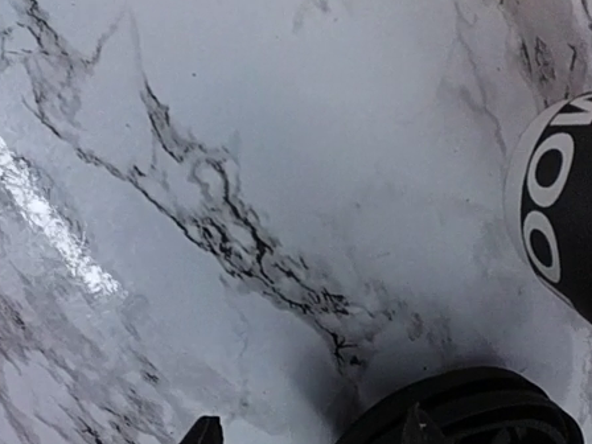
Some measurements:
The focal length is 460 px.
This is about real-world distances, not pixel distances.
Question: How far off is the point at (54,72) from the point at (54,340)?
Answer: 7.7 centimeters

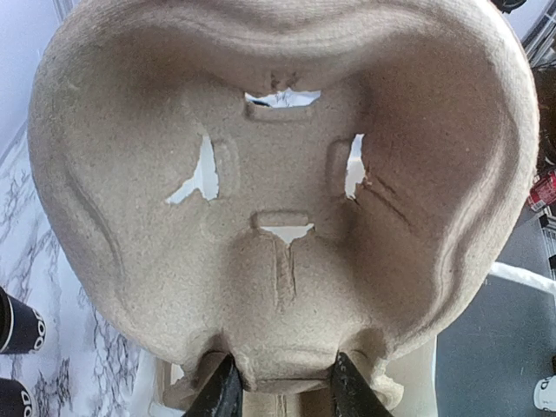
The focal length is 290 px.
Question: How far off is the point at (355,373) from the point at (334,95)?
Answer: 7.9 centimeters

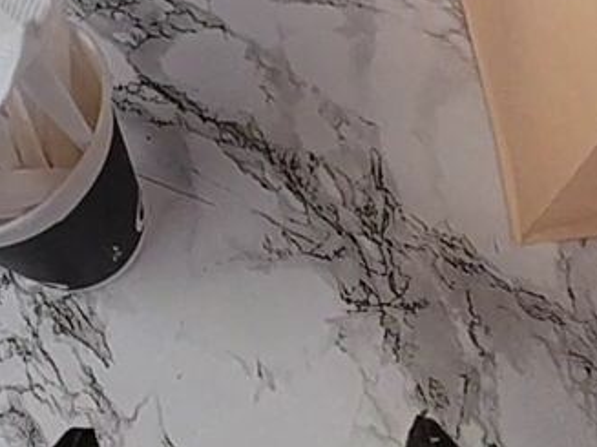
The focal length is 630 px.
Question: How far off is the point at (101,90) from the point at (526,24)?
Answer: 16.6 centimeters

